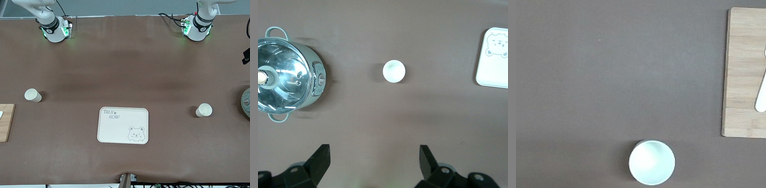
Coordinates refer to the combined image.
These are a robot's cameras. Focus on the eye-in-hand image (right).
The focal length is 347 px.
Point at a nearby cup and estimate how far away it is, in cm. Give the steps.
Pixel: (652, 161)
Edges: (628, 163), (675, 163)
Size in pixels = 675 - 628 = 47 px
Physical size ≈ 7.9 cm
Distance = focal length × physical size / size in pixels = 347 × 7.9 / 47 = 58.3 cm
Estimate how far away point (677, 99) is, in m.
0.656
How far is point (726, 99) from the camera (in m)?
0.645
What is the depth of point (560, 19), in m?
0.638
